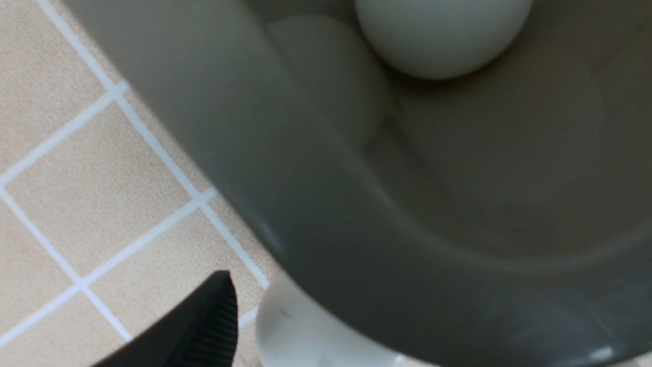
Query: Estimate how far from the lens point (x=26, y=222) is.
Result: about 14.1 cm
Query: point (x=503, y=67) further from lens than point (x=136, y=328)
Yes or no?
Result: no
Query: dist point (x=503, y=67) to point (x=14, y=54)?
Result: about 13.6 cm
Query: What is the depth value of point (x=469, y=82)?
Result: about 12.3 cm
Query: Tell me how far into the scene point (x=14, y=54) sits, measured from the camera.
Result: about 13.1 cm
Query: Can you tell how far point (x=277, y=301) is from the camera?
Result: about 11.3 cm
